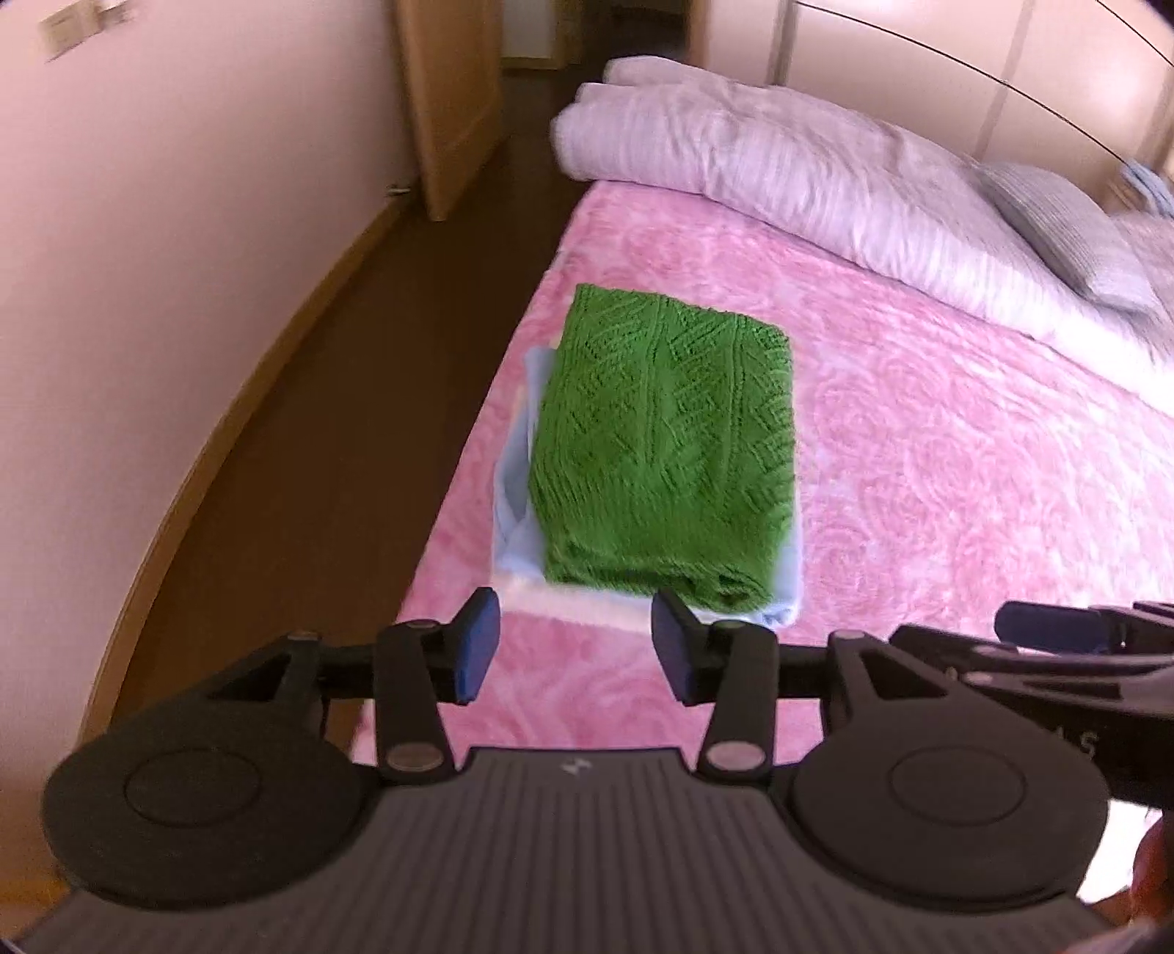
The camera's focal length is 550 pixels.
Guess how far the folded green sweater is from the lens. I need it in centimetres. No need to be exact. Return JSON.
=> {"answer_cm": 38}
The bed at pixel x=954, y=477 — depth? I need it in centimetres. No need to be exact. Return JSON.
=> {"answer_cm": 53}
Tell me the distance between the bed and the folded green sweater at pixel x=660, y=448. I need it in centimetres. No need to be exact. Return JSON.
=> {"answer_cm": 41}
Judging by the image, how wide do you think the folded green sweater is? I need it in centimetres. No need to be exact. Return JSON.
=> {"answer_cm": 19}
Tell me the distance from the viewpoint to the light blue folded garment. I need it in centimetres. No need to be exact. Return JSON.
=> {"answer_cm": 39}
